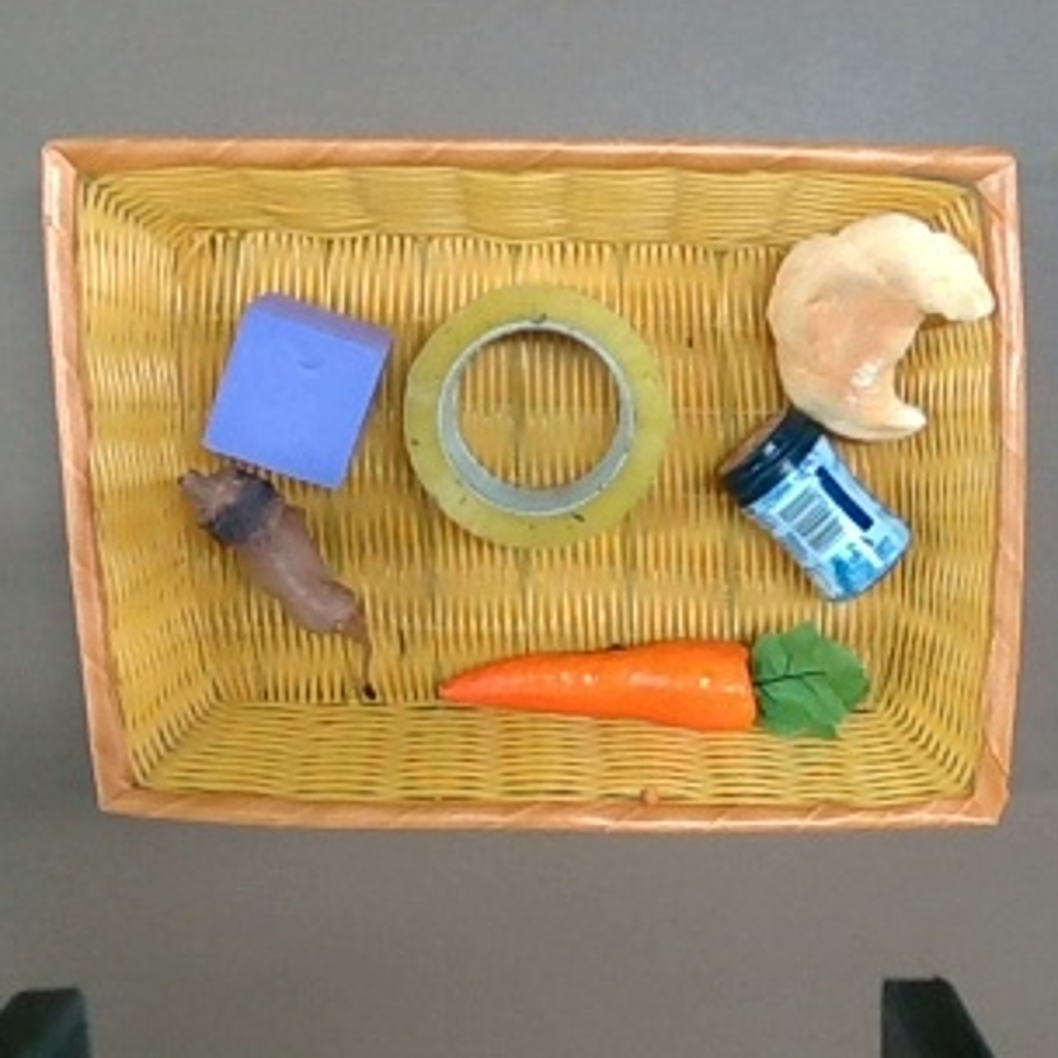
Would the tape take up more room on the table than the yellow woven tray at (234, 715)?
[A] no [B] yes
[A]
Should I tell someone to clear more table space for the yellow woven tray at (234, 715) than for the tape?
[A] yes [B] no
[A]
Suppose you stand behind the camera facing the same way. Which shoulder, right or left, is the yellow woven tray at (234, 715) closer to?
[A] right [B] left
[B]
